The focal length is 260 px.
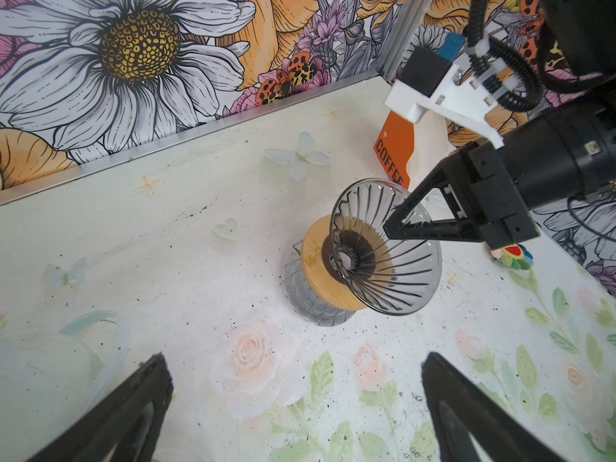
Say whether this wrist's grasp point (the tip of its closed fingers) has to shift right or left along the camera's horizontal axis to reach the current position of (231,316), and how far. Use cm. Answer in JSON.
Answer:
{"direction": "left", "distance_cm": 9.2}

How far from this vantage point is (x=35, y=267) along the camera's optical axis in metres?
0.301

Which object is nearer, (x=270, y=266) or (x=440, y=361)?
(x=440, y=361)

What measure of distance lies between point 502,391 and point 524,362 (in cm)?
6.1

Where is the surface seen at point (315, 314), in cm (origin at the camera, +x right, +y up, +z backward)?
(0.9, -10.4, -35.3)

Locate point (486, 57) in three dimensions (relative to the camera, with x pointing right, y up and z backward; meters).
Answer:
(0.128, 0.117, -0.189)

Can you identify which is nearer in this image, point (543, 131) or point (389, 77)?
point (543, 131)

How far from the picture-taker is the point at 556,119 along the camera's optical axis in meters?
0.173

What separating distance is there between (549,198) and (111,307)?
16.93 inches

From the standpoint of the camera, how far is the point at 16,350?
0.869ft

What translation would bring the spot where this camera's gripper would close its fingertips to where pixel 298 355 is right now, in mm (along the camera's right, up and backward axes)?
(-7, -96, -232)

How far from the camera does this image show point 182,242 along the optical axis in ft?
1.163

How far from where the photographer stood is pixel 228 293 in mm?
340

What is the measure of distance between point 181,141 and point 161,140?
0.032 metres

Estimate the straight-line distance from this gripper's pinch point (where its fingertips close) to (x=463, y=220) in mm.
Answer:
179

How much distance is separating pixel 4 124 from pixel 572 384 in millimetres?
821

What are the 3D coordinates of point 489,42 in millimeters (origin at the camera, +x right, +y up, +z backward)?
(130, 127, -189)

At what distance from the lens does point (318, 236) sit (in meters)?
0.278

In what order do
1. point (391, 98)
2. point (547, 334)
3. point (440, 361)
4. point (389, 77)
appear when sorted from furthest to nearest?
1. point (389, 77)
2. point (547, 334)
3. point (391, 98)
4. point (440, 361)

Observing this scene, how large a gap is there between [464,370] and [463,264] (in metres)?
0.155

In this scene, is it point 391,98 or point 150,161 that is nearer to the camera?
point 391,98

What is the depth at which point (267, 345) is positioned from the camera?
0.324m

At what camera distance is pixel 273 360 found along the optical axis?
318 mm

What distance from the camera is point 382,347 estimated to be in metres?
0.356

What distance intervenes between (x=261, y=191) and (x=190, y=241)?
0.132 metres

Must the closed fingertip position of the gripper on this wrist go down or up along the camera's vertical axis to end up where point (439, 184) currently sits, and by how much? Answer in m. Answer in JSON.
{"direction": "up", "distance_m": 0.082}

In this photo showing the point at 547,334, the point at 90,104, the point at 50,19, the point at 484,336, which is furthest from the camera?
the point at 547,334
